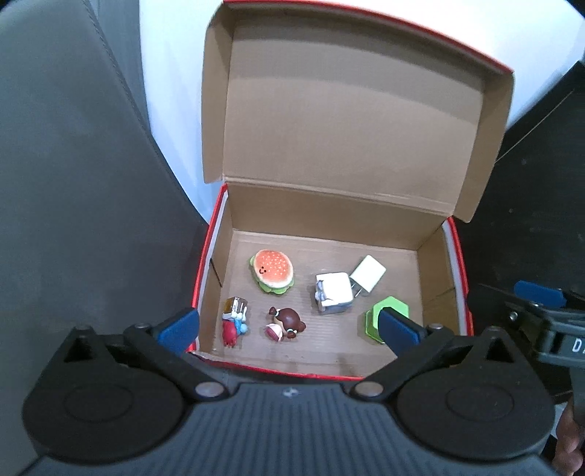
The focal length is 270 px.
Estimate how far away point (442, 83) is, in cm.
20.9
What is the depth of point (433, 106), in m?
0.226
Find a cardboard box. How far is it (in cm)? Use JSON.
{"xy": [352, 129], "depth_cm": 26.0}
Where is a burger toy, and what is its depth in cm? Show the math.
Pixel: (271, 266)
Opposite edges: (260, 250), (285, 291)
Size in the image = sqrt((285 - 260)**2 + (291 - 250)**2) = 48 px
Real size ~ 6.4 cm
Depth = focal length * real size / size in the image = 270 * 6.4 / 48 = 36.0 cm
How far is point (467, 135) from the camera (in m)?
0.236
